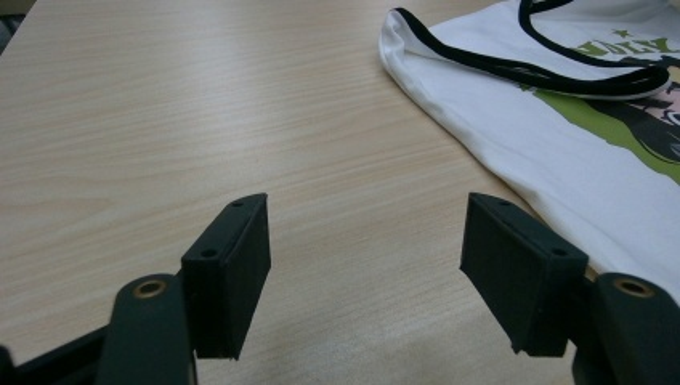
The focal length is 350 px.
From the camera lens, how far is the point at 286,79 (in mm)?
243

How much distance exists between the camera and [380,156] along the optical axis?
0.614 feet

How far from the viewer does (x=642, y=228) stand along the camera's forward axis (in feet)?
0.504

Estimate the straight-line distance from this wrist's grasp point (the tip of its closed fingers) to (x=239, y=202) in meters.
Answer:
0.042

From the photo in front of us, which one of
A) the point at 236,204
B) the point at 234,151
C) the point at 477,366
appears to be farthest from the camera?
the point at 234,151

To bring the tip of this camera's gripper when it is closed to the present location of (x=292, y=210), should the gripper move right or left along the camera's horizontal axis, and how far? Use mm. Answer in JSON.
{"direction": "left", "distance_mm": 31}

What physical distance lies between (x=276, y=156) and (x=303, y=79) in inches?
3.34

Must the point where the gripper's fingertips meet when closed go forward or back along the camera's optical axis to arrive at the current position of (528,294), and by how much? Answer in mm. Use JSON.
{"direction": "back", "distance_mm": 42}

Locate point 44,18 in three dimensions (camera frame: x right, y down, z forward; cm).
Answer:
(-26.2, -15.5, 30.7)

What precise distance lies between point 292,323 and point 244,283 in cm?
5.2

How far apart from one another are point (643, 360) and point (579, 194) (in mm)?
142

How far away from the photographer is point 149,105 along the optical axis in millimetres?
215

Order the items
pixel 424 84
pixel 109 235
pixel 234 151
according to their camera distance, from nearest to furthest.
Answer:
pixel 109 235, pixel 234 151, pixel 424 84

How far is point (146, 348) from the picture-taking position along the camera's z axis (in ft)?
0.167

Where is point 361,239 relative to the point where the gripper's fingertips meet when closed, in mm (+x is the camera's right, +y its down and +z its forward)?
(0, 12, 35)

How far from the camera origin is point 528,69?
0.243m

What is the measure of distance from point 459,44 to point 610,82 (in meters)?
0.105

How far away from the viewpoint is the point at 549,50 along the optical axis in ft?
0.904

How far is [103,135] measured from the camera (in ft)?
0.633

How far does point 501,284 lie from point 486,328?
0.050 meters

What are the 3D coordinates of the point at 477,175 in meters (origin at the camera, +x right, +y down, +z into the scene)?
(0.071, -0.009, 0.179)

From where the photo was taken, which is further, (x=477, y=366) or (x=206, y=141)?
(x=206, y=141)

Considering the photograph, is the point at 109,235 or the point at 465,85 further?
the point at 465,85

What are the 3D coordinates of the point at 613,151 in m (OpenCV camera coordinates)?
(0.152, -0.023, 0.191)

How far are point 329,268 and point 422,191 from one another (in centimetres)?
6.2

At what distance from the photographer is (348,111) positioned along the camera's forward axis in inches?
8.53

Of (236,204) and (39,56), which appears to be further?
(39,56)
